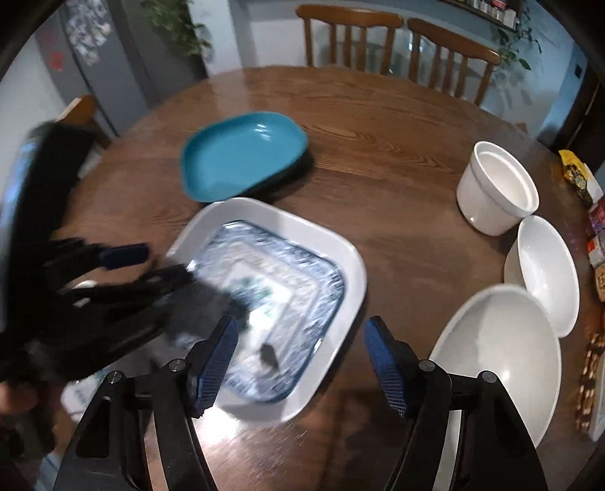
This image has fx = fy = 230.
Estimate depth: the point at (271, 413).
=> Around 13.0 centimetres
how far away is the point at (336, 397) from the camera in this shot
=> Around 13.5 centimetres
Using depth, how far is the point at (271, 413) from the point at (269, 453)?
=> Around 3.3 centimetres
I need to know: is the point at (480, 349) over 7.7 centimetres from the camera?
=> Yes
